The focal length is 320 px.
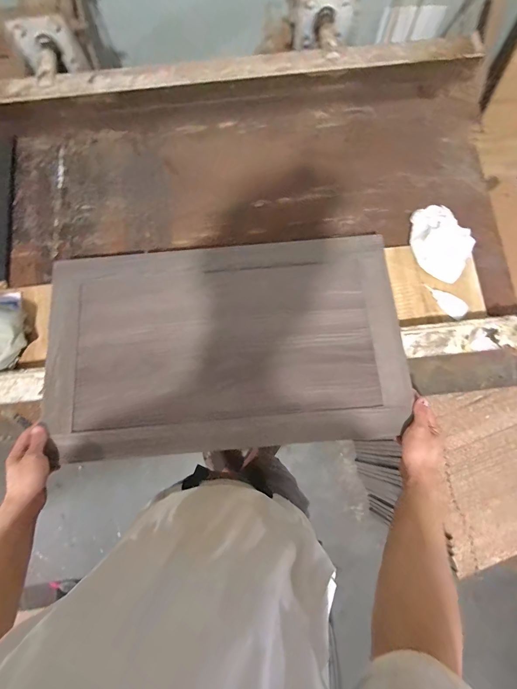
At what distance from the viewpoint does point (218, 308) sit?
61.0cm

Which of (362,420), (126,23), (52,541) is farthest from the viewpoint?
(52,541)

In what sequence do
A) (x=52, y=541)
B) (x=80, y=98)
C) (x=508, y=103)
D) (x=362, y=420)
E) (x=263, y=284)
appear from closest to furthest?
(x=362, y=420) → (x=263, y=284) → (x=80, y=98) → (x=508, y=103) → (x=52, y=541)

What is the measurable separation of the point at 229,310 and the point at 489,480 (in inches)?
28.18

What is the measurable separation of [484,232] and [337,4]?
626mm

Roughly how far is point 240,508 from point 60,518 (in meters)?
1.197

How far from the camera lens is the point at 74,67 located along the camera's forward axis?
785 millimetres

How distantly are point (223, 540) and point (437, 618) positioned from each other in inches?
9.64

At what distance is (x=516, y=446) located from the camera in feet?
2.498

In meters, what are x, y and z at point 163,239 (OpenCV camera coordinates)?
(-0.214, -0.236, 0.724)

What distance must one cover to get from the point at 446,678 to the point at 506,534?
0.646 m

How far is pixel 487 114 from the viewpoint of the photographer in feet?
3.649

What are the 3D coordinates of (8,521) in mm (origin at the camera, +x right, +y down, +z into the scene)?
(-347, 245, 444)

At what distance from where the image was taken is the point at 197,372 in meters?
0.575

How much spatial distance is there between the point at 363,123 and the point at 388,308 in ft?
1.577

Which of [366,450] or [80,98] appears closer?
[80,98]

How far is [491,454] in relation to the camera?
2.502 ft

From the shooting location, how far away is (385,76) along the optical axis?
29.46 inches

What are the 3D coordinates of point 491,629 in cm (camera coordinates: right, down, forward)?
(105.5, 129.3, 145.5)

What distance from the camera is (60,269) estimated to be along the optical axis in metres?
0.636

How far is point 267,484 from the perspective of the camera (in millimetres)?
654

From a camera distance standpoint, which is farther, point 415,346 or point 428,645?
point 415,346

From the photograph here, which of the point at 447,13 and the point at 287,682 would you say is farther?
the point at 447,13
